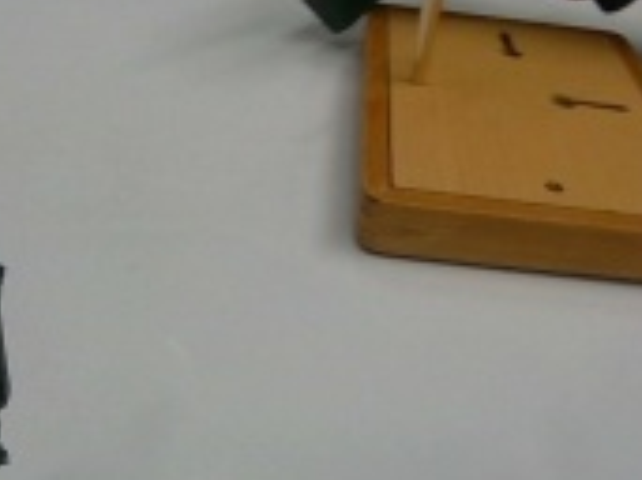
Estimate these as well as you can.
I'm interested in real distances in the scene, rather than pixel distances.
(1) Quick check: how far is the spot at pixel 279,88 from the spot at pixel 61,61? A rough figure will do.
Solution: Around 95 millimetres.
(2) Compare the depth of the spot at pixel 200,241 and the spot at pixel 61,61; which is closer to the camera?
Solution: The spot at pixel 200,241.
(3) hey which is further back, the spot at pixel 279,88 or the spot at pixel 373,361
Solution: The spot at pixel 279,88.
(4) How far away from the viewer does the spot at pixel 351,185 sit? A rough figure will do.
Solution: Around 290 millimetres.
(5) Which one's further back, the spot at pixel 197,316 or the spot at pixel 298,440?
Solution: The spot at pixel 197,316.
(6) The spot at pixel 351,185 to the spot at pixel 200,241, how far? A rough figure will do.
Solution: Around 63 millimetres.
